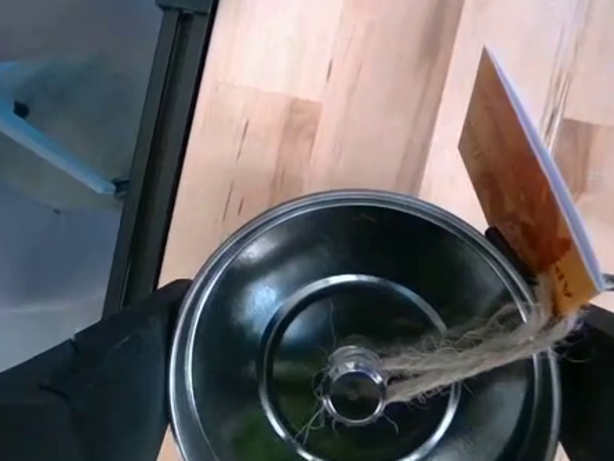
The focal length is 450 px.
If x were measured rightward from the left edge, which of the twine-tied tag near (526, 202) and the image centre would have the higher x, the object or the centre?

the object

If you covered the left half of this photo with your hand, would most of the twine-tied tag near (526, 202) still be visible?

yes

